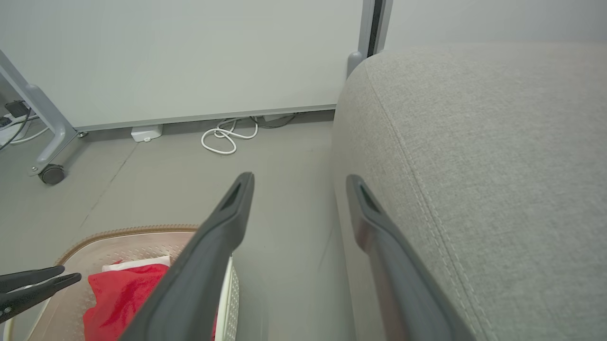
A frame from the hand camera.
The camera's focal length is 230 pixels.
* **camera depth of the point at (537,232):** 14 cm.
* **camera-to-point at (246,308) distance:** 43 cm.
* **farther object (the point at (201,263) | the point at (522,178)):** The point at (522,178).
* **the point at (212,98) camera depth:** 71 cm.
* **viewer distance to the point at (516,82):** 24 cm.
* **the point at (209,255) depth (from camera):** 7 cm.
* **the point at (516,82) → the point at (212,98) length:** 71 cm.
